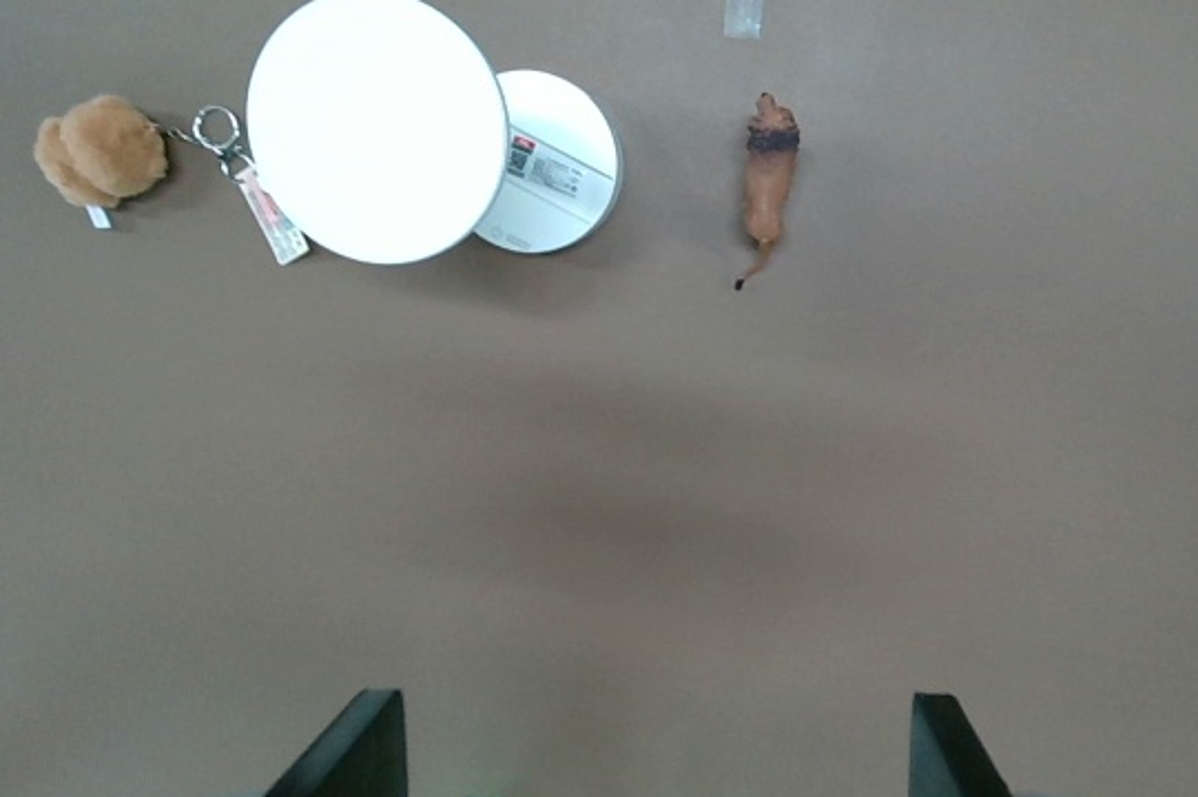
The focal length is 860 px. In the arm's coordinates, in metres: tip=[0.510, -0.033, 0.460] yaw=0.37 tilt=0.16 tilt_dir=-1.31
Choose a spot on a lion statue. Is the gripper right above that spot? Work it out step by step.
Lion statue: pixel (767, 180)
Where the gripper would land: (711, 317)
Error right in the image ≈ 0.038 m
Error up in the image ≈ 0.095 m
Image right, in the arm's axes = (cos(yaw), sin(yaw)) = (cos(0.37), sin(0.37)) = (0.932, 0.362)
Image up, in the arm's axes = (-sin(yaw), cos(yaw)) = (-0.362, 0.932)
Move = error right * image right + error up * image up = 0.038 * (0.932, 0.362) + 0.095 * (-0.362, 0.932) = (0.001, 0.102) m
Target = tip + move = (0.510, -0.033) + (0.001, 0.102) = (0.511, 0.069) m
Distance to move = sqrt(0.001^2 + 0.102^2) = 0.102 m
Lined up (within 0.02 m)? 0.102 >= 0.02, so no
